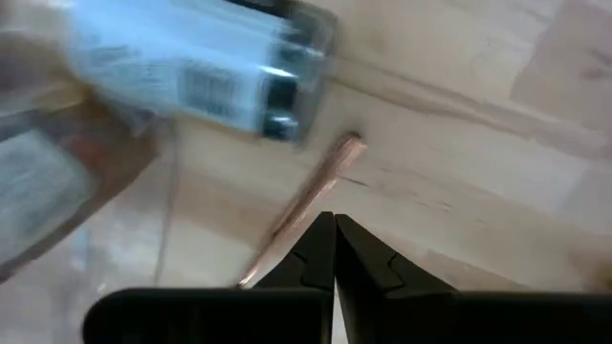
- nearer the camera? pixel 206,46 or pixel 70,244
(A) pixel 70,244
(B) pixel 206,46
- B
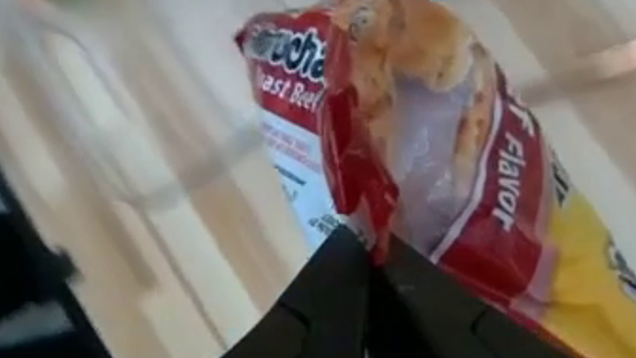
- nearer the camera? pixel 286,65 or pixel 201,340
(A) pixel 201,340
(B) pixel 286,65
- B
